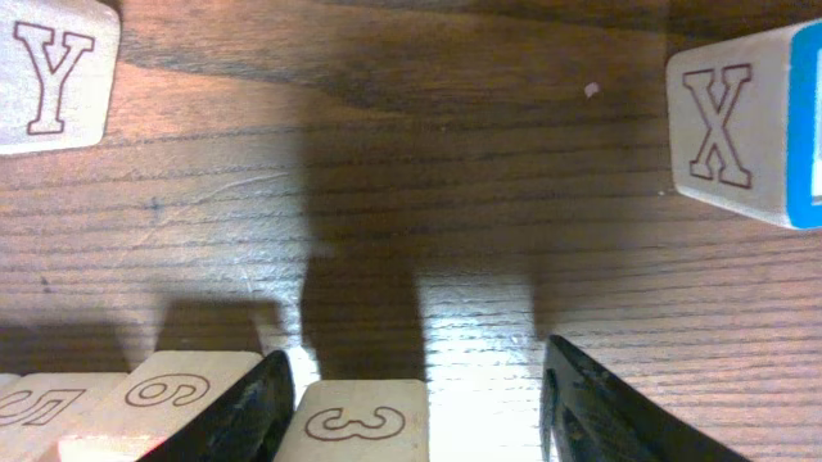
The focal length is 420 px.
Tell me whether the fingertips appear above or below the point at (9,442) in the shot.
Above
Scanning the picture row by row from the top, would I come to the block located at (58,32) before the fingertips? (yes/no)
Yes
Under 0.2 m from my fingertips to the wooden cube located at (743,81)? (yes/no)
Yes
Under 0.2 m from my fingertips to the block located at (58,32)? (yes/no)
Yes
